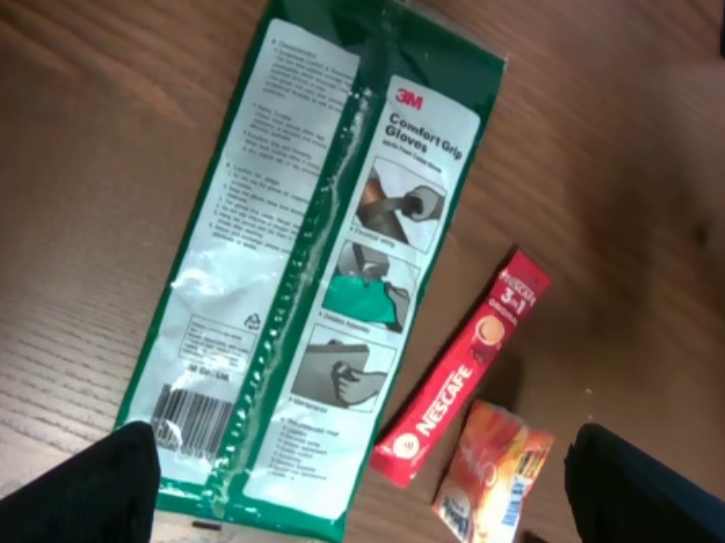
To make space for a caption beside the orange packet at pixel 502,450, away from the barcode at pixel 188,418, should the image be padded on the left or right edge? right
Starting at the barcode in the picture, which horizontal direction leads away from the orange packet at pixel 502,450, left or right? left
